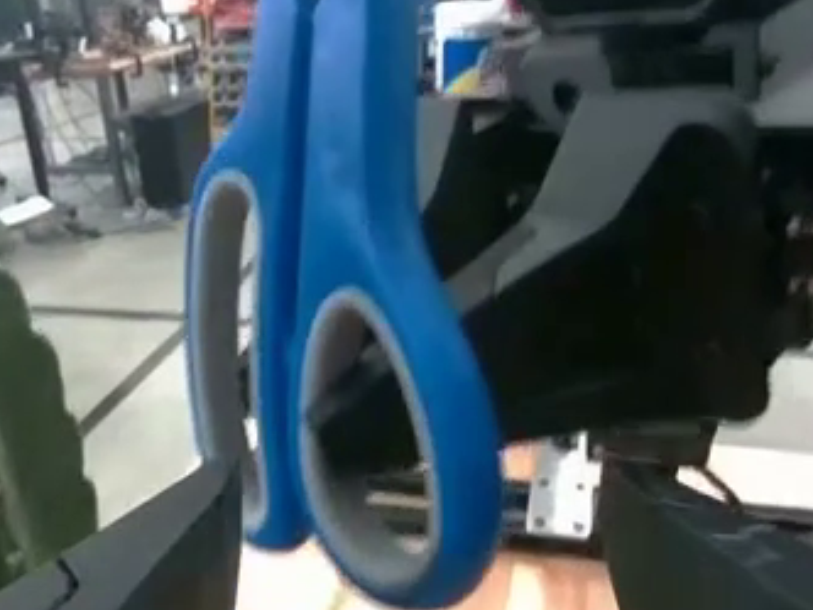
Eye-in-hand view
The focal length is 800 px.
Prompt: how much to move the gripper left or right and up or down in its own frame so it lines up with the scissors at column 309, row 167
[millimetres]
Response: left 16 millimetres / up 43 millimetres

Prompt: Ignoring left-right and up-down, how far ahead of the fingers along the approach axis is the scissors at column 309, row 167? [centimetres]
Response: ~1.1 centimetres

